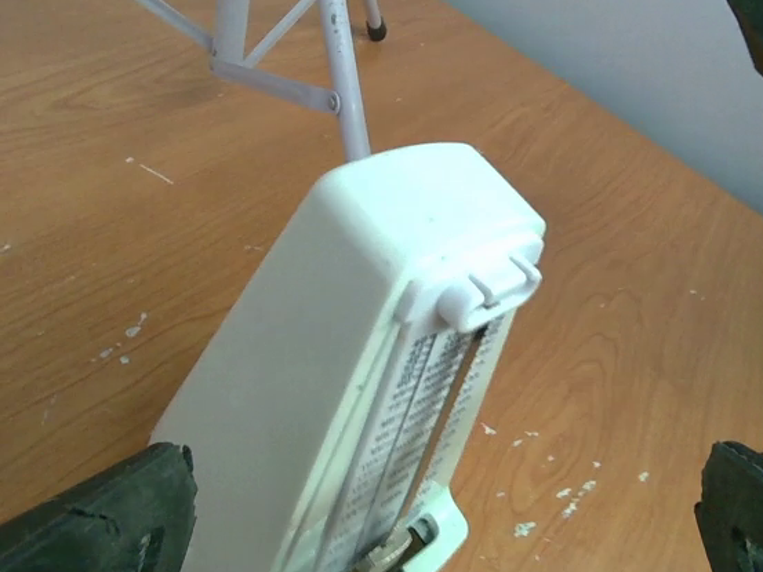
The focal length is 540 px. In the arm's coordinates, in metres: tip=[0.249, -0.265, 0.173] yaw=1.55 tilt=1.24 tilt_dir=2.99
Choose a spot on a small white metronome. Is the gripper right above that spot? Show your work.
Small white metronome: pixel (360, 363)
Going straight down, the gripper lands: below the picture
Offset right in the picture: about -0.019 m
Offset up in the picture: about 0.012 m
Picture right, in the arm's axes = (cos(yaw), sin(yaw)) = (cos(1.55), sin(1.55)) = (0.021, 1.000)
Picture up, in the arm's axes = (-sin(yaw), cos(yaw)) = (-1.000, 0.021)
Move = offset right * picture right + offset up * picture up = -0.019 * (0.021, 1.000) + 0.012 * (-1.000, 0.021) = (-0.012, -0.019) m
New position = tip + move = (0.249, -0.265) + (-0.012, -0.019) = (0.237, -0.284) m
Distance to move = sqrt((-0.012)^2 + (-0.019)^2) = 0.022 m
Lined up (within 0.02 m)? 0.022 >= 0.02, so no
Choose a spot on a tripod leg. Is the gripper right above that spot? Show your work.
Tripod leg: pixel (338, 44)
Going straight down, the gripper lands: below the picture
Offset right in the picture: about -0.041 m
Offset up in the picture: about 0.205 m
Picture right, in the arm's axes = (cos(yaw), sin(yaw)) = (cos(1.55), sin(1.55)) = (0.021, 1.000)
Picture up, in the arm's axes = (-sin(yaw), cos(yaw)) = (-1.000, 0.021)
Move = offset right * picture right + offset up * picture up = -0.041 * (0.021, 1.000) + 0.205 * (-1.000, 0.021) = (-0.206, -0.037) m
New position = tip + move = (0.249, -0.265) + (-0.206, -0.037) = (0.043, -0.302) m
Distance to move = sqrt((-0.206)^2 + (-0.037)^2) = 0.209 m
Lined up (within 0.02 m)? 0.209 >= 0.02, so no
